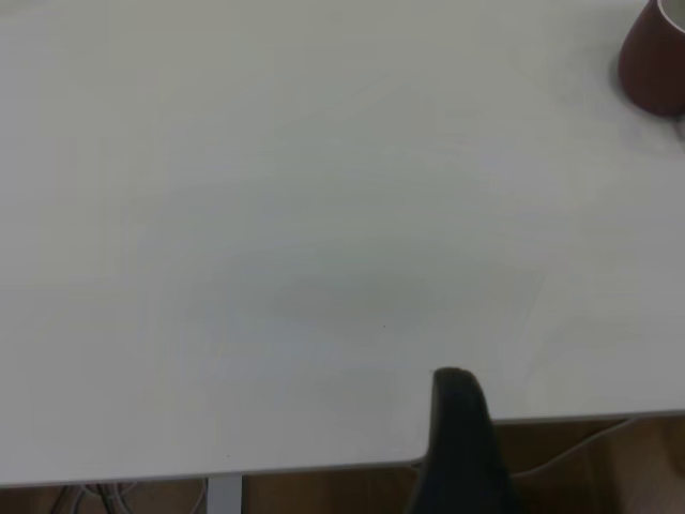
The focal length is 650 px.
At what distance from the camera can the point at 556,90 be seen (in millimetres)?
573

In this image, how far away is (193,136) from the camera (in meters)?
0.557

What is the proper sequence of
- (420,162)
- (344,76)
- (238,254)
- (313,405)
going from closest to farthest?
(313,405), (238,254), (420,162), (344,76)

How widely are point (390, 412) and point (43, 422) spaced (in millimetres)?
240

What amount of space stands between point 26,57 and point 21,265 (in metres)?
0.211

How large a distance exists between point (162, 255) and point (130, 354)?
8.1 centimetres

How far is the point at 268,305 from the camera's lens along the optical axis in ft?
1.613

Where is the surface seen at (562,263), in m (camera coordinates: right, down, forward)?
(0.162, -0.001, 0.503)

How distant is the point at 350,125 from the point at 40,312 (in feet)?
0.937

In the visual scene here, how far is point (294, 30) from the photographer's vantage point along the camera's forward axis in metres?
0.606

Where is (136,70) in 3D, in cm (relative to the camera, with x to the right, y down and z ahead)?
(-19.0, -17.3, 58.8)

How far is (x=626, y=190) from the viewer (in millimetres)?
530

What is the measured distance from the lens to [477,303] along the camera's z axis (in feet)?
1.609

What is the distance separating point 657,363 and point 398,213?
0.218 m

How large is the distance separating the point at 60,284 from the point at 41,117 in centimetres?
16.3

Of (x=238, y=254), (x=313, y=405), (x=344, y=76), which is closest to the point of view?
(x=313, y=405)

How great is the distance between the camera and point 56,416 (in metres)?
0.460

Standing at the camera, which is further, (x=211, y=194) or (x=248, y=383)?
(x=211, y=194)

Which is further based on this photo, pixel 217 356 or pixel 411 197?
pixel 411 197

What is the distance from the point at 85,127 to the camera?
1.846 ft

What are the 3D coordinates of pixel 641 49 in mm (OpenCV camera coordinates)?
(233, -172, 530)

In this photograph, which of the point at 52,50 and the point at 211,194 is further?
the point at 52,50

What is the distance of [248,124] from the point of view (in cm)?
56.2
